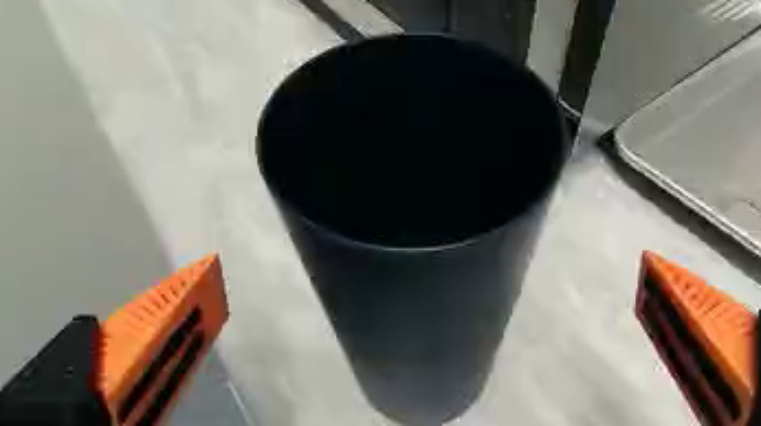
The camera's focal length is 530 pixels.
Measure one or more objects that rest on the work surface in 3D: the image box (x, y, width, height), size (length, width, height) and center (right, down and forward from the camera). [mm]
1. black cup: [257, 33, 313, 393], [88, 87, 166], [17, 22, 219] mm

